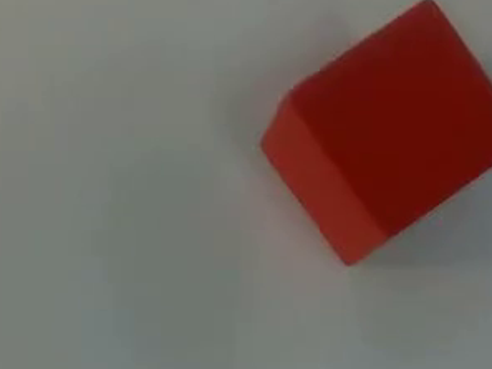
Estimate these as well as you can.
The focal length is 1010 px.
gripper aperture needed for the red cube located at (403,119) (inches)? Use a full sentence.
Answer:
The estimated width of the red cube located at (403,119) is 2.5 inches.
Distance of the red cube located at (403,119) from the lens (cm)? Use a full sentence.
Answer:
The range from the camera to the red cube located at (403,119) is 27.5 centimeters.
